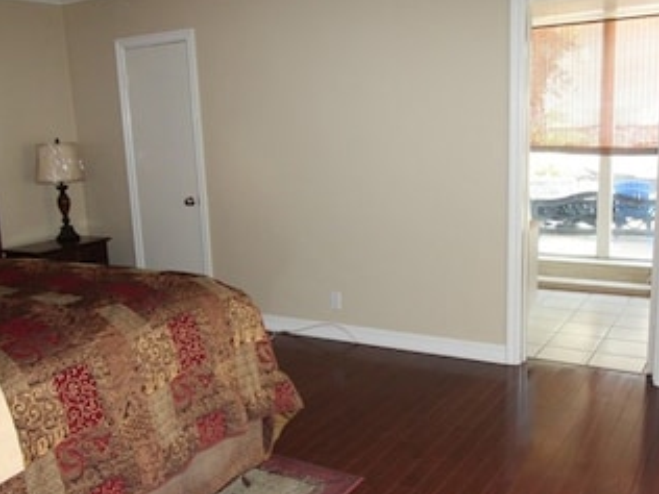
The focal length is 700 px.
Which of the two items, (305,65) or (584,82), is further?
(584,82)

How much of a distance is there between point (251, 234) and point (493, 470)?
2626mm

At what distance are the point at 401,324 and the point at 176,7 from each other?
267cm

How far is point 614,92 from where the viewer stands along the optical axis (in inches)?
234

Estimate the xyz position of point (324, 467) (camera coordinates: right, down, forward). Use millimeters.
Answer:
(-22, 935, 2939)

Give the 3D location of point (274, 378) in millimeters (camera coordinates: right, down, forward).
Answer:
(-238, 566, 3004)

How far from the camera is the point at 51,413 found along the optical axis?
2125 millimetres

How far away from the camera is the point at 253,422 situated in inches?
116

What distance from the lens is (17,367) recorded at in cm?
212

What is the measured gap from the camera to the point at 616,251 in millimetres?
6299

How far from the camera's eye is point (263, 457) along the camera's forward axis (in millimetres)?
3010

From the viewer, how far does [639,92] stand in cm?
584

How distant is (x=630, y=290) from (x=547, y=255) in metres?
0.92

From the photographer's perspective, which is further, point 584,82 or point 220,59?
point 584,82

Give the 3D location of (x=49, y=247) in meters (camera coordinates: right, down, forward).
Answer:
(-2.06, 0.00, 5.17)

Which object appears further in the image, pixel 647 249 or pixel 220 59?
pixel 647 249

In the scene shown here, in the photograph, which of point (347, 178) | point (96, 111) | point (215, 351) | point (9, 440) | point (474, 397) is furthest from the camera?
point (96, 111)

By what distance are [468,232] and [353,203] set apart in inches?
30.8

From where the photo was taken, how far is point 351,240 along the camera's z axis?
4566 mm

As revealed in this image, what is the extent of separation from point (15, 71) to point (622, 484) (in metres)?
4.76

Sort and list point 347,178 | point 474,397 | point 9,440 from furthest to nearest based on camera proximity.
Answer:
point 347,178 → point 474,397 → point 9,440

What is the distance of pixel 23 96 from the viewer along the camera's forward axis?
523 centimetres

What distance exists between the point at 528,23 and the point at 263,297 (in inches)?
98.1
